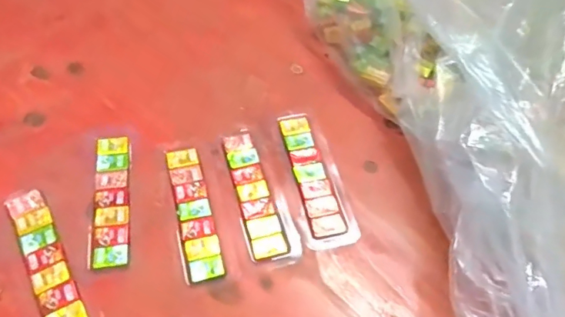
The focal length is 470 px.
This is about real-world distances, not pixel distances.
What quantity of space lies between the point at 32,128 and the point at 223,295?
0.239m

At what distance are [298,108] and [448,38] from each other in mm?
149

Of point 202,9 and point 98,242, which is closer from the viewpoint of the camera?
point 98,242

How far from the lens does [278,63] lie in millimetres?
495

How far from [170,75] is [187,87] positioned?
24 millimetres

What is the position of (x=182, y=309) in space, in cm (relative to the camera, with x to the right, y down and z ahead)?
(-7.3, 11.1, 34.6)

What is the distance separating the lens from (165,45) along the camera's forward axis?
508 millimetres

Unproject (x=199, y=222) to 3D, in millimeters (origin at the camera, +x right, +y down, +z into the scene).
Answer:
(-67, 52, 380)

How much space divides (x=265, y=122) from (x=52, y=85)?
0.218 meters

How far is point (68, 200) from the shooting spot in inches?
15.15

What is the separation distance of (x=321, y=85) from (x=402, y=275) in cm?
20.0

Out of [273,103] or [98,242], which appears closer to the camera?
[98,242]

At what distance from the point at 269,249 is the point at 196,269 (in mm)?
58

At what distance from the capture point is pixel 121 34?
51.5 centimetres

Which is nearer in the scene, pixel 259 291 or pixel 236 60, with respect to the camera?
pixel 259 291

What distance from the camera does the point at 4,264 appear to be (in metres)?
0.357

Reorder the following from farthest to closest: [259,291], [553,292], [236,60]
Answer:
1. [236,60]
2. [259,291]
3. [553,292]

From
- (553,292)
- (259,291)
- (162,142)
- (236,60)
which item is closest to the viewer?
(553,292)

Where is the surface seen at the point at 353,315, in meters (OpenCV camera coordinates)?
(0.053, 0.117, 0.352)

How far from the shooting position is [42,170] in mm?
403

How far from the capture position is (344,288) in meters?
0.362

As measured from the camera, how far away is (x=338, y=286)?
362 mm

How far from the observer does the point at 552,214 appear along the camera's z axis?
12.69 inches
